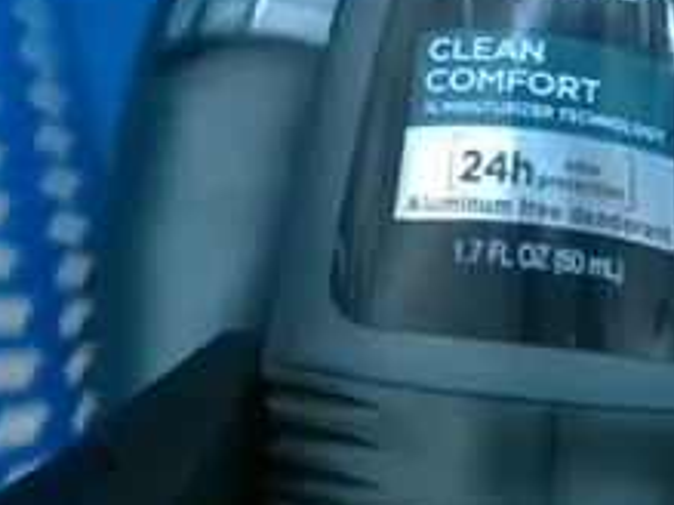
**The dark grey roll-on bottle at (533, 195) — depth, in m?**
0.083m.

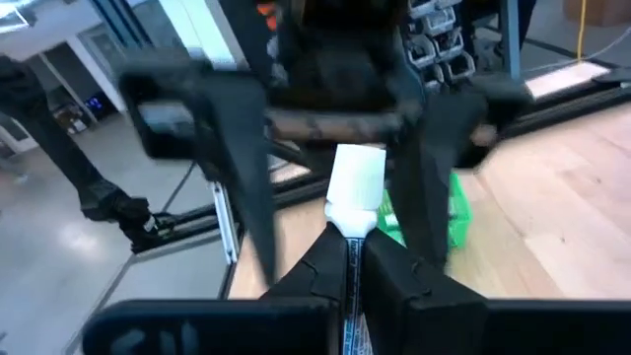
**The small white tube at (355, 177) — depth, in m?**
0.100m.

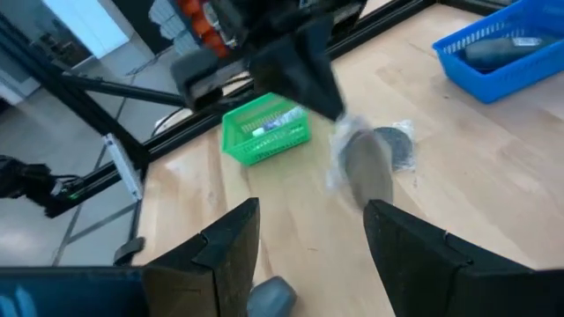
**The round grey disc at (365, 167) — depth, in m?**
0.222m.

